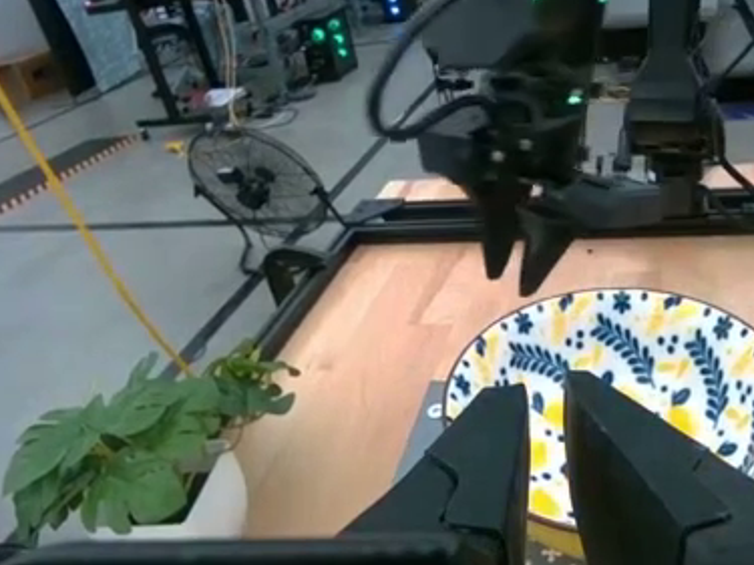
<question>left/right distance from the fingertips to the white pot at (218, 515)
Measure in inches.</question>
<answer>6.6 inches left.</answer>
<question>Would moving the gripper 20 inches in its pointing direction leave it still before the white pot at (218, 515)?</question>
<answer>No.</answer>
